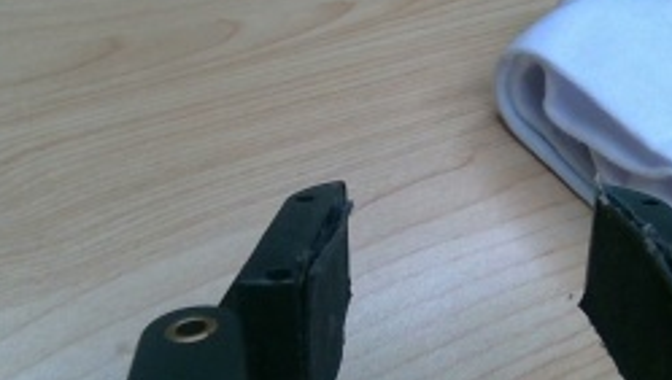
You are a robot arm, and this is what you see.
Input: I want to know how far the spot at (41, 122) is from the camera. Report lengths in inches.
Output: About 7.5 in.
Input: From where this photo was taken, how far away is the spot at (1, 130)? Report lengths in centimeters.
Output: Depth: 18.7 cm.
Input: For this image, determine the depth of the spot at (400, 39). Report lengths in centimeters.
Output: Somewhere near 24.0 cm.
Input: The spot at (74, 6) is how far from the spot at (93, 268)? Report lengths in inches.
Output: About 4.5 in, straight-line.
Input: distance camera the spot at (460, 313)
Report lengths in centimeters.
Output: 16.2 cm, roughly.
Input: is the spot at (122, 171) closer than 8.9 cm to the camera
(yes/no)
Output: No.
